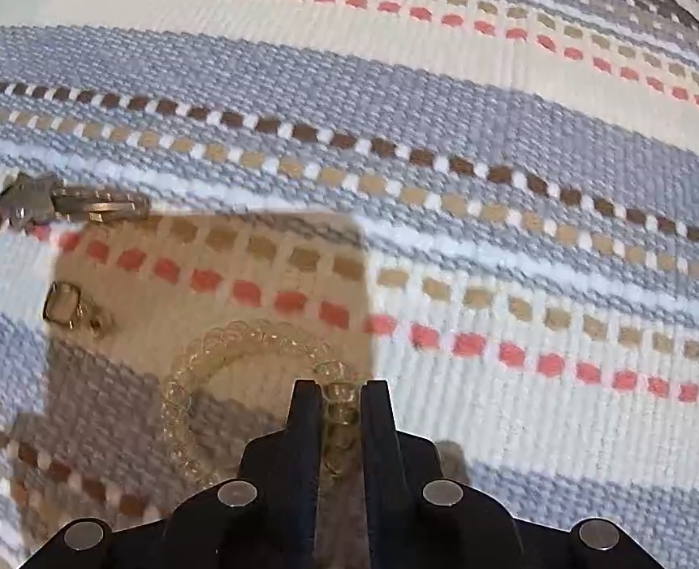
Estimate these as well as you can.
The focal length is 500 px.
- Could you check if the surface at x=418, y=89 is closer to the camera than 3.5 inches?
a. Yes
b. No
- b.
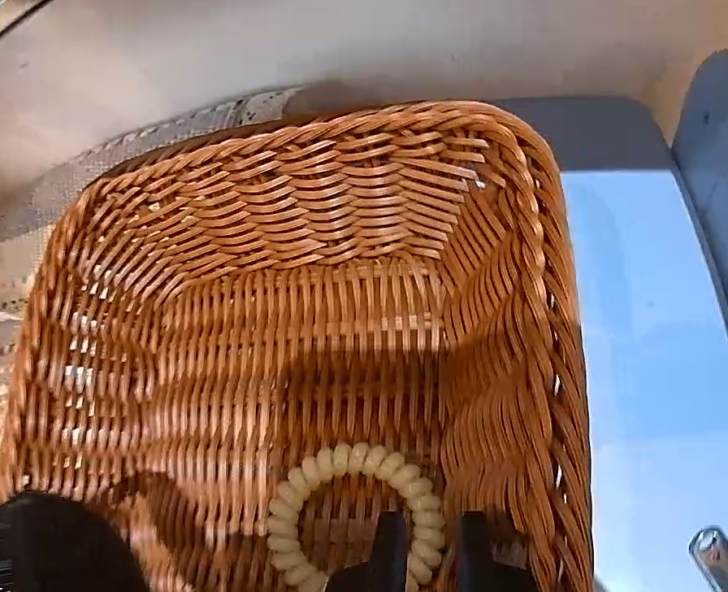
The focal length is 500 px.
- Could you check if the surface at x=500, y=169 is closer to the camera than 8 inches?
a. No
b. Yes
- b.
